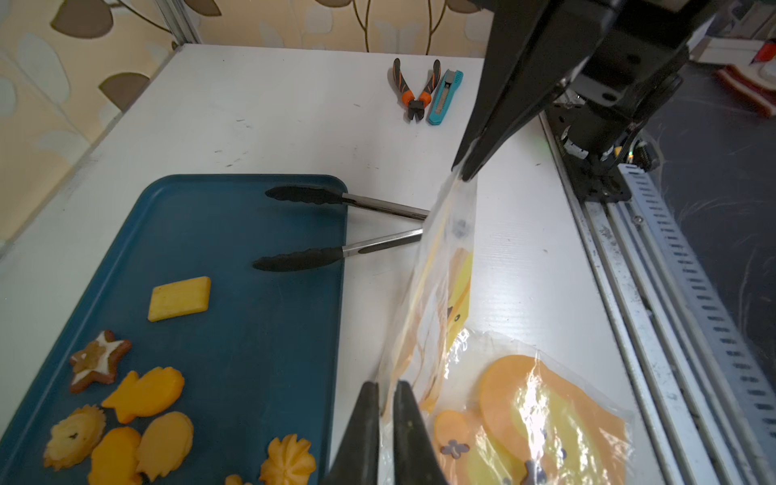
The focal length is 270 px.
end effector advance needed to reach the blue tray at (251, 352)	4.9 inches
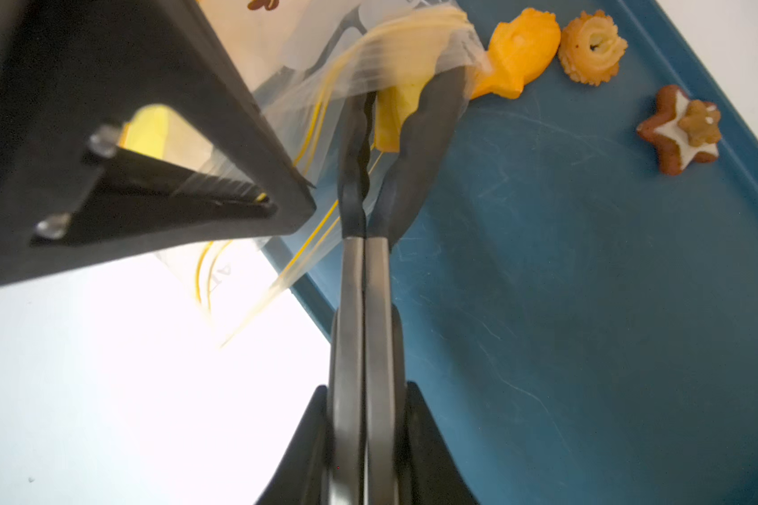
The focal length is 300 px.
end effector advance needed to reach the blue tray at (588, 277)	3.6 inches
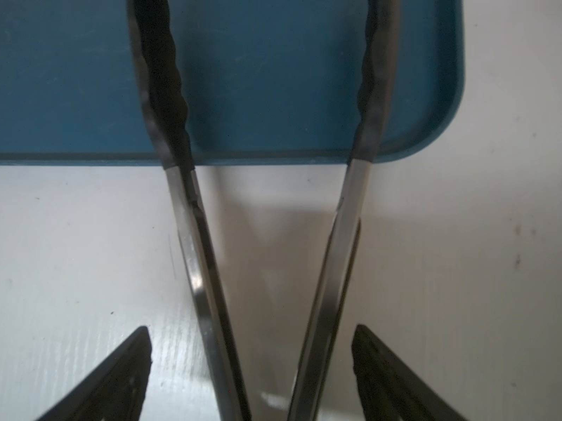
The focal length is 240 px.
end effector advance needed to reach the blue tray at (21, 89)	3.7 inches
